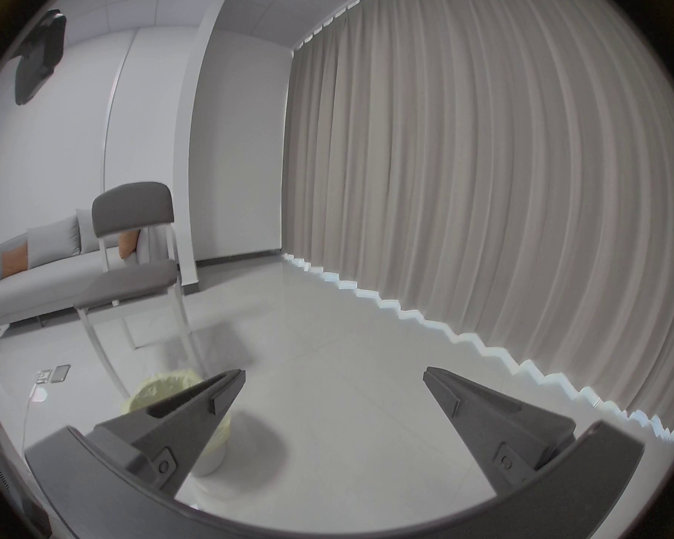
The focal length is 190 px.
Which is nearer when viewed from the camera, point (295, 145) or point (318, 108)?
point (318, 108)

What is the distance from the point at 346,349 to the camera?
0.899 m

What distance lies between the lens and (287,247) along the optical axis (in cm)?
238.9

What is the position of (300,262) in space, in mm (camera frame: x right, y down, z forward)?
(-424, -79, 2195)

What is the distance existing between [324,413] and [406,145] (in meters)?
1.461

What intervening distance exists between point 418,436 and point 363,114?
193.6cm

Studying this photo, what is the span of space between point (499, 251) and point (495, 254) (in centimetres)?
2.7

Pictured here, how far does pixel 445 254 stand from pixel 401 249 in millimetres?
324

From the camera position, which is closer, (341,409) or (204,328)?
(341,409)

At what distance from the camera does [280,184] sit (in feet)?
7.513

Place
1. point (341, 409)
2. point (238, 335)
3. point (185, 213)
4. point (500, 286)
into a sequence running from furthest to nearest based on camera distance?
point (185, 213)
point (238, 335)
point (500, 286)
point (341, 409)

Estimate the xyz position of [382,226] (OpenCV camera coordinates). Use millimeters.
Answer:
(324, -310, 1350)

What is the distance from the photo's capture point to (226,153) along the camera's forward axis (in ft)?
5.757

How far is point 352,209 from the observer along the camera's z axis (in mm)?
1503

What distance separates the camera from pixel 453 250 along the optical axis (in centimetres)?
96.0

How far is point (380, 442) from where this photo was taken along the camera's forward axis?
46.9cm

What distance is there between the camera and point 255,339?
0.914 metres

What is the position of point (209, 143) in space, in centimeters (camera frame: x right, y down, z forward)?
(-134.4, -136.0, 160.5)

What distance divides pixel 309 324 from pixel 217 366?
540mm

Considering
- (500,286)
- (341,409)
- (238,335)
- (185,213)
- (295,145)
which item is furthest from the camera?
(295,145)

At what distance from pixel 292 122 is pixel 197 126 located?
1.079 metres

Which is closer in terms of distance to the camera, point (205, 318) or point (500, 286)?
point (500, 286)

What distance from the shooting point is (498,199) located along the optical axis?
0.724 m
